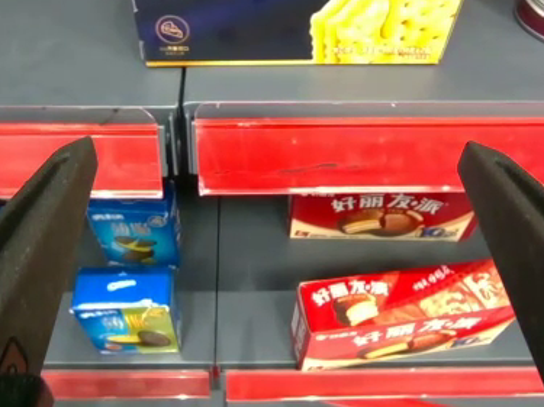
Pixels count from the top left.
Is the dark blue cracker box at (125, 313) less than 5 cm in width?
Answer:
No.
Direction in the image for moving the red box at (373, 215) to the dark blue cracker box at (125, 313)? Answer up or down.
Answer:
Down.
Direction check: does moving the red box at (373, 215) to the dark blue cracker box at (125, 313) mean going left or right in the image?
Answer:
Left.
